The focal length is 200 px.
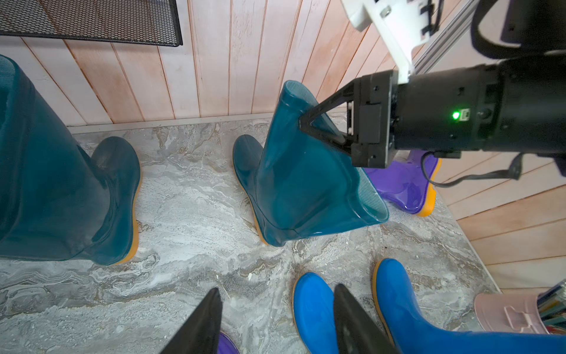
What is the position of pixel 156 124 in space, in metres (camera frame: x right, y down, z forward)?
(-0.292, -0.128, 0.477)

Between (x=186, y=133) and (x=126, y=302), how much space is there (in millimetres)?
336

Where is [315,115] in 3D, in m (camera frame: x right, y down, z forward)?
(0.039, -0.065, 0.209)

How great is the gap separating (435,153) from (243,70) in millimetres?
431

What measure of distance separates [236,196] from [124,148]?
0.772ft

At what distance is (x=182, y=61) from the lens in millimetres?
402

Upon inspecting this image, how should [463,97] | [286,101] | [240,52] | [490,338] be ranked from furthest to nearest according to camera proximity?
1. [240,52]
2. [490,338]
3. [286,101]
4. [463,97]

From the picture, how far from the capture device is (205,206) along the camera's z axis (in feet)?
1.39

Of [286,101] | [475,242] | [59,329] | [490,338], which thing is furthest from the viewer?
[475,242]

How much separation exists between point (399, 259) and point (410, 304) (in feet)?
0.38

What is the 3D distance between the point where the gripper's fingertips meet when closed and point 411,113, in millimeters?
145

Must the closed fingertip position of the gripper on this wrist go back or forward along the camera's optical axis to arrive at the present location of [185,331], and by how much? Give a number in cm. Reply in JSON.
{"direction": "back", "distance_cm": 2.8}

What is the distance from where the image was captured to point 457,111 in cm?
13.0

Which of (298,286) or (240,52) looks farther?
(240,52)

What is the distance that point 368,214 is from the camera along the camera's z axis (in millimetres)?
186

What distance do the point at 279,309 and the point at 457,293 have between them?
1.501 feet

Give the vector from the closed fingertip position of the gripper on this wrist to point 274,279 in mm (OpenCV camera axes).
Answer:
(-7, 133, 302)

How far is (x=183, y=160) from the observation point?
1.492 feet

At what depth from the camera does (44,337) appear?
28.5 centimetres

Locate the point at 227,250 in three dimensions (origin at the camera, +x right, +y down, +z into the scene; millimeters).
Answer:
(-102, 129, 397)

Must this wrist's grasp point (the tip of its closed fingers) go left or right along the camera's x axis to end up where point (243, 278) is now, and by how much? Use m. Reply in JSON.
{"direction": "left", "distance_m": 0.066}

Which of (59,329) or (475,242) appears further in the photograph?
(475,242)

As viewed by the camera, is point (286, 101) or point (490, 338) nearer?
point (286, 101)

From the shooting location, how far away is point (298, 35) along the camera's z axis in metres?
0.44

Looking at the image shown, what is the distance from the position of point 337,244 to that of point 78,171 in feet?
1.51

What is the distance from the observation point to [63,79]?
14.03 inches

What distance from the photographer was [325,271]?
1.410 feet
